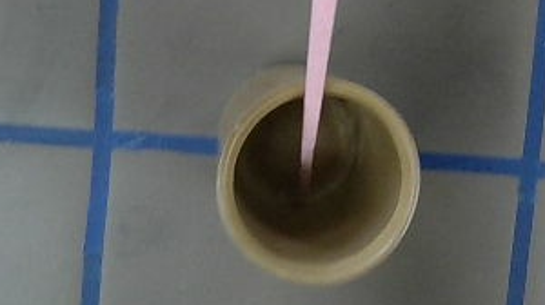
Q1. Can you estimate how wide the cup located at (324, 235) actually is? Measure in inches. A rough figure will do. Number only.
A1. 3

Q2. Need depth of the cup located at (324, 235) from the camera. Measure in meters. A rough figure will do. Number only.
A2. 0.39

